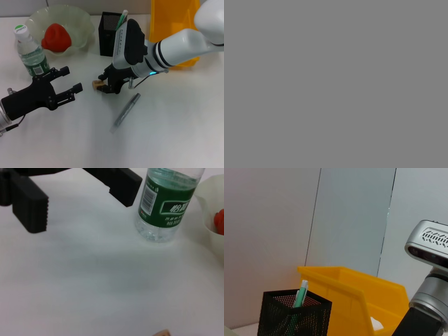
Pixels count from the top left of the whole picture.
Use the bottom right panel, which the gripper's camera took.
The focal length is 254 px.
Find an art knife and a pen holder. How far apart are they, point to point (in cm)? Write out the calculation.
Art knife: at (300, 297), depth ~ 39.4 cm
Pen holder: at (293, 316), depth ~ 32.7 cm
Gap across the image ~ 1.0 cm
Depth gap = 39.4 - 32.7 = 6.7 cm
Straight-line distance = sqrt(gap across the image**2 + depth gap**2) = sqrt(1.0**2 + 6.7**2) = 6.8 cm
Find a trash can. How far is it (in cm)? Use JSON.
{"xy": [349, 302], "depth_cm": 45.3}
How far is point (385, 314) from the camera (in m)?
0.544
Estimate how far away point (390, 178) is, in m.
0.927
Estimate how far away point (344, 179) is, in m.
0.689
